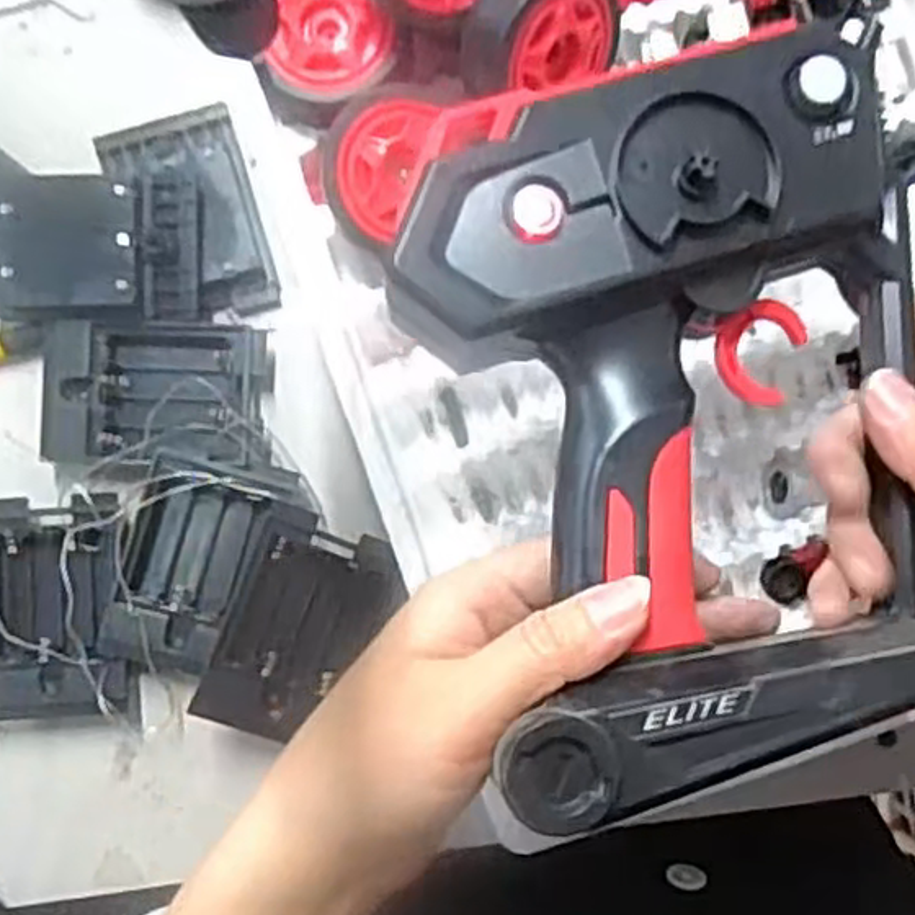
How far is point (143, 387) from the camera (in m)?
0.390
